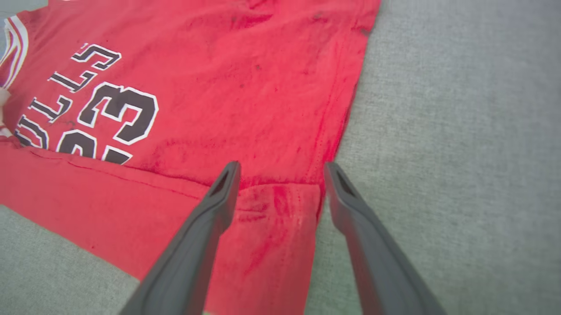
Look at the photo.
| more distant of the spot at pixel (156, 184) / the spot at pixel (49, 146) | spot at pixel (49, 146) |
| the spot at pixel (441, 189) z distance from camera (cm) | 12.2 |
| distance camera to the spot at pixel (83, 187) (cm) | 15.7 |
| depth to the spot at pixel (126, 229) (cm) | 14.1 |
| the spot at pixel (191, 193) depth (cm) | 14.3 |
